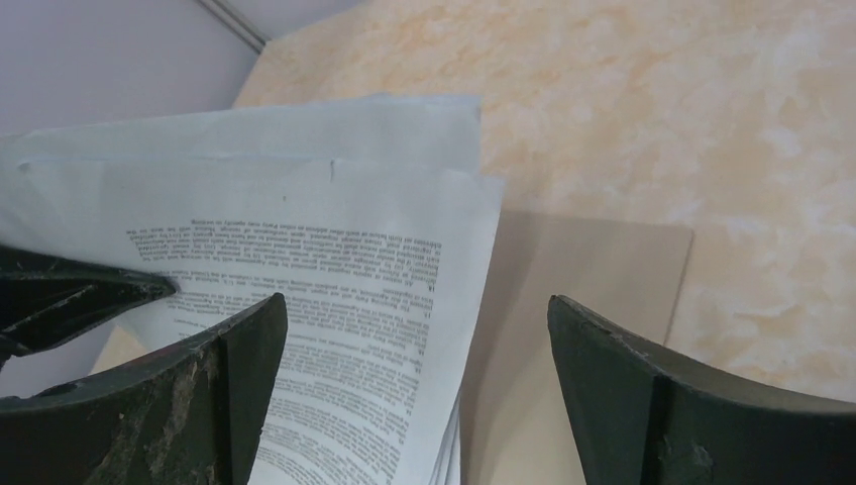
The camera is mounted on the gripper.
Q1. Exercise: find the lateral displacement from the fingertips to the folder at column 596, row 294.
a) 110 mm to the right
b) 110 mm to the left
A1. a

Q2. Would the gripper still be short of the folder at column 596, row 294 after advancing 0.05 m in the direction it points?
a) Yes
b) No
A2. a

